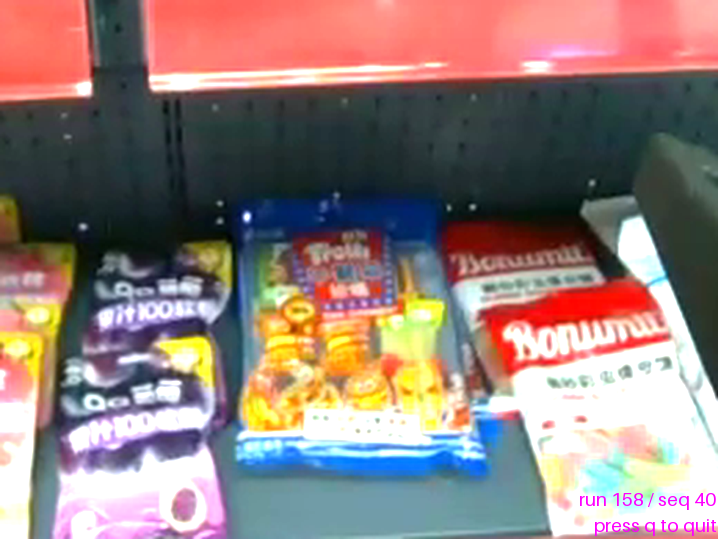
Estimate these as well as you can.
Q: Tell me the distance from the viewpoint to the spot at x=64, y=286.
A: That's 68.0cm.
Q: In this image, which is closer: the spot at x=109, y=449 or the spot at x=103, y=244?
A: The spot at x=109, y=449, it seems.
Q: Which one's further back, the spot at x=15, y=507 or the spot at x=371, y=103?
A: The spot at x=371, y=103, it's more distant.
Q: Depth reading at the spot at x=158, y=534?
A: I'd say 56.0cm.
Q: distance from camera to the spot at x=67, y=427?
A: About 60.5cm from the camera.
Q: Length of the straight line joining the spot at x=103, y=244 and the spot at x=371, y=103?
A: Close to 25.1cm.
